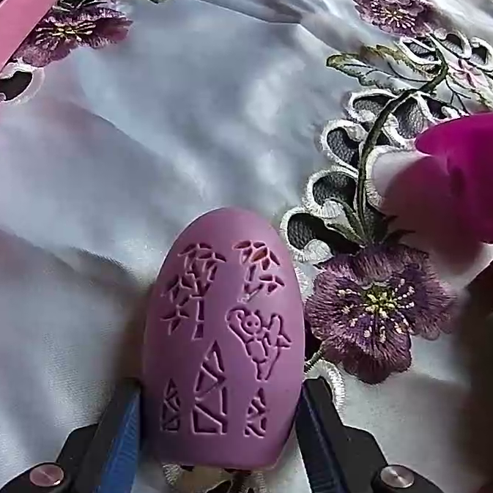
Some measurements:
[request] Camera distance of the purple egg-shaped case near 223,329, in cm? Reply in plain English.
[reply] Seen from the camera, the purple egg-shaped case near 223,329 lies at a depth of 10.8 cm.
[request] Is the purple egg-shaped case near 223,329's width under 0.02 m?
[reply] no
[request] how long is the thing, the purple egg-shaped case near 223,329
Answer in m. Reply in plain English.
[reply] The longest side of the purple egg-shaped case near 223,329 is approximately 0.069 m.
